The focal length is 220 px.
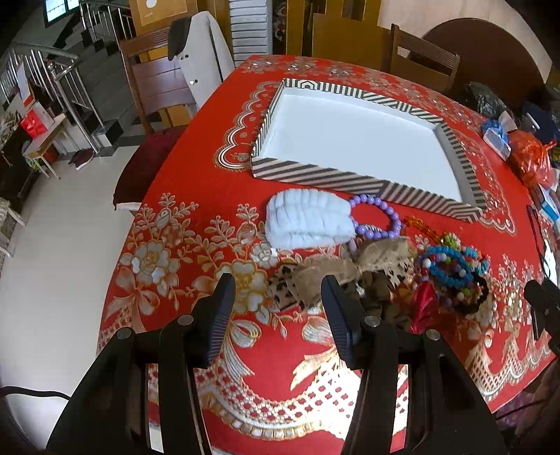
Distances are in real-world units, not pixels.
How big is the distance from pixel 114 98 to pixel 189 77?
166.2cm

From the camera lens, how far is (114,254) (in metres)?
0.974

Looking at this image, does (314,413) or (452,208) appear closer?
(314,413)

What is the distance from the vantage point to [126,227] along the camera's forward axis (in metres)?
1.058

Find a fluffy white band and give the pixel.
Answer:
[308,222]

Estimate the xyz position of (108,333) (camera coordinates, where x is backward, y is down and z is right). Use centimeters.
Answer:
(-15.9, 11.3, -18.3)

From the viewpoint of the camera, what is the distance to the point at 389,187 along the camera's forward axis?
0.688 feet

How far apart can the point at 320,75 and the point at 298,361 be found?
0.550 m

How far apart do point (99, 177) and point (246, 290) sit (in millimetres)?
1858

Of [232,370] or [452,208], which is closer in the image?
[232,370]

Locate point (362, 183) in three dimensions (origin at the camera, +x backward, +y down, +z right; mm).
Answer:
(-217, -49, 92)

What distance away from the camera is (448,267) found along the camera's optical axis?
0.622 feet

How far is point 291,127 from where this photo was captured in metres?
0.295

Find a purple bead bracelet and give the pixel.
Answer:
(376, 217)

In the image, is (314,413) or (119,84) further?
(119,84)

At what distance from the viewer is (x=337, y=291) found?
98mm

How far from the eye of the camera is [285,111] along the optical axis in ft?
1.040

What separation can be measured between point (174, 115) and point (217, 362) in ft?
4.615

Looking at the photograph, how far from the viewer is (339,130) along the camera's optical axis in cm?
29.5
